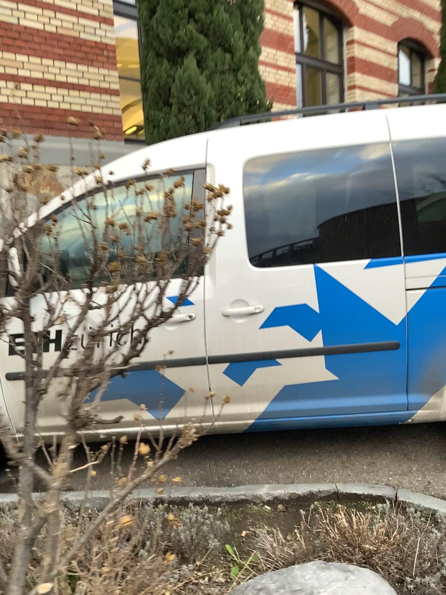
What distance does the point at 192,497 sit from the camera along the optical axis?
204 cm

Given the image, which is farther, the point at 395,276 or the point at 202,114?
the point at 202,114

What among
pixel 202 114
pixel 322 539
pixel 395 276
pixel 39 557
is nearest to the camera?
pixel 39 557

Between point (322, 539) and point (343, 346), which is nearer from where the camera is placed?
point (322, 539)

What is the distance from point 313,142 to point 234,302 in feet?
2.79

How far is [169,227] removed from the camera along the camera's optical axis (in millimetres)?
1141

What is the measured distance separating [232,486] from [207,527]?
419mm

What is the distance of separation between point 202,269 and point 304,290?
134cm

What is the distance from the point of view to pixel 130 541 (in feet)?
5.07

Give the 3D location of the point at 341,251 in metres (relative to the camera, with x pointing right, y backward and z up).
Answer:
(0.56, -2.30, 0.19)

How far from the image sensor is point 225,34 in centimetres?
439

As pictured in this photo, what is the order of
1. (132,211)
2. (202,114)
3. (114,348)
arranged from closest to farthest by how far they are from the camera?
(114,348) < (132,211) < (202,114)

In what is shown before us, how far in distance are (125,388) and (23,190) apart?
4.31ft

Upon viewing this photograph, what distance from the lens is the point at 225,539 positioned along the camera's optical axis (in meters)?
1.81

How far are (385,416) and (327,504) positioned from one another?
554 millimetres

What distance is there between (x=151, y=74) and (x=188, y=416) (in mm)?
4014

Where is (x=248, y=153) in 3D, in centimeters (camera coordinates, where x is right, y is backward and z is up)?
(13, -235, 66)

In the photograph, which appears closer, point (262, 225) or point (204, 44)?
point (262, 225)

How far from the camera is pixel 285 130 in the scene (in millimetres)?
2375

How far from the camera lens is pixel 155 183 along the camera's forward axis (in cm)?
119

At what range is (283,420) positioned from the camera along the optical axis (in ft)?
7.89

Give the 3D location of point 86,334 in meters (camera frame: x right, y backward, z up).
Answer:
(-0.37, -1.34, -0.12)

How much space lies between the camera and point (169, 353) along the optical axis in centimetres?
236
